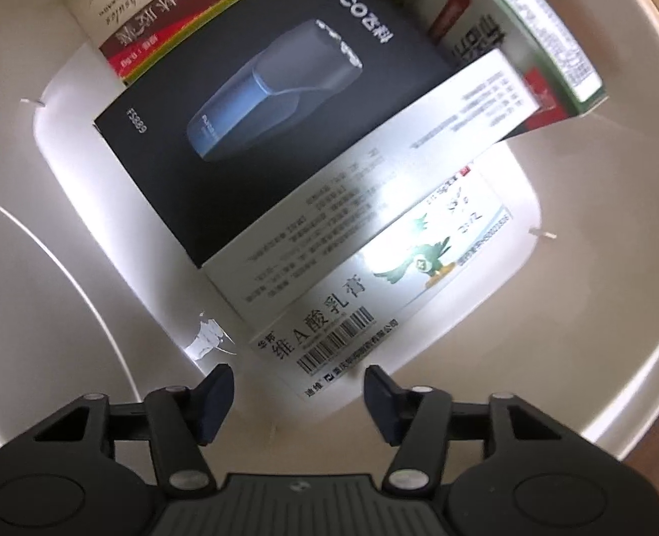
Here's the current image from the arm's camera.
Along the camera's viewing axis, the point at [435, 520] is 4.5 cm out.
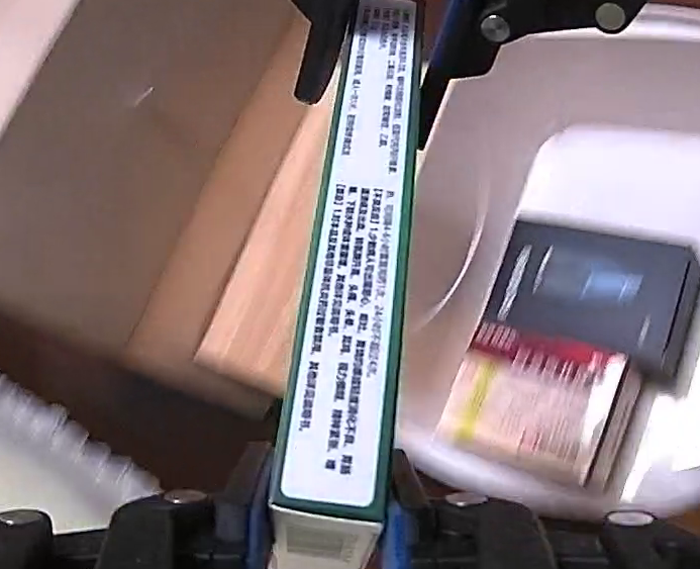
Along the camera's viewing axis, the point at [431, 524] is 11.1 cm out.
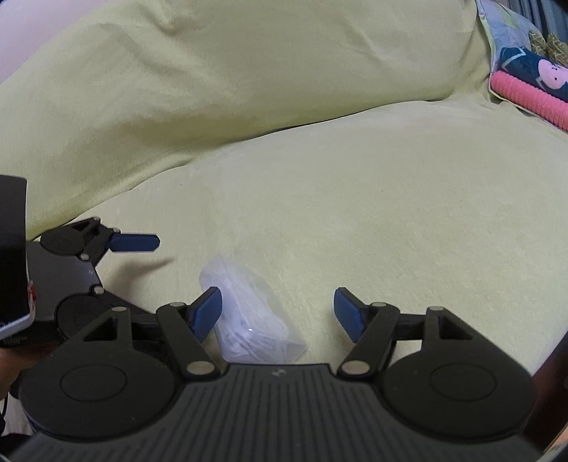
Along the camera's viewing axis, the point at [479, 118] is 42.3 cm out.
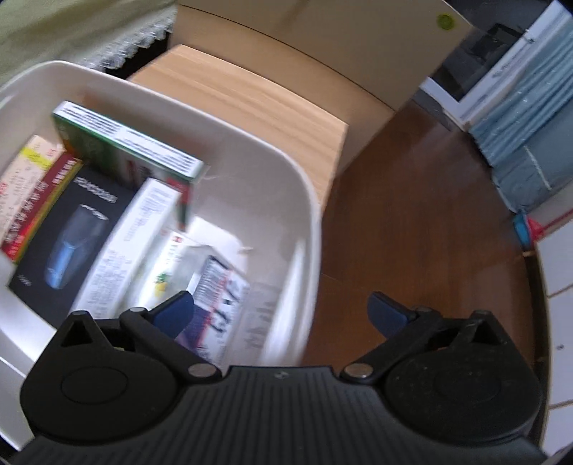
Along the camera's viewing axis, the point at [294, 84] is 36.7 cm out.
